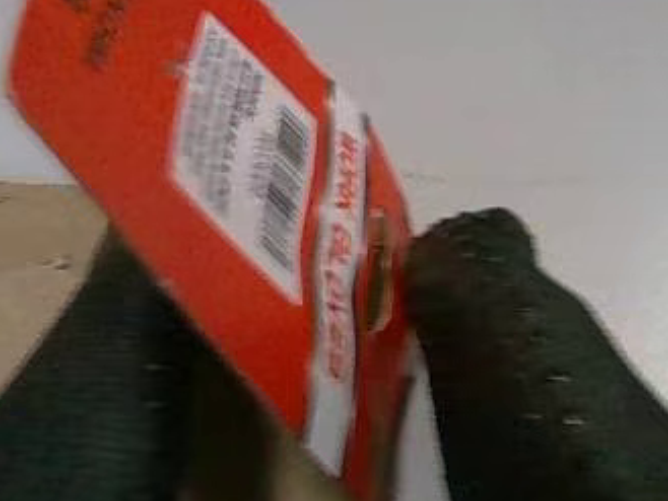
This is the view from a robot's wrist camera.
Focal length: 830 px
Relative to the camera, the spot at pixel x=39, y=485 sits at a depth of 6.0 cm.
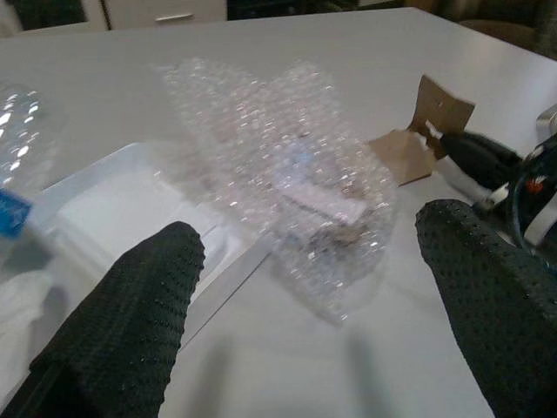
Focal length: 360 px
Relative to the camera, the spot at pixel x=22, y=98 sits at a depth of 20.8 cm.
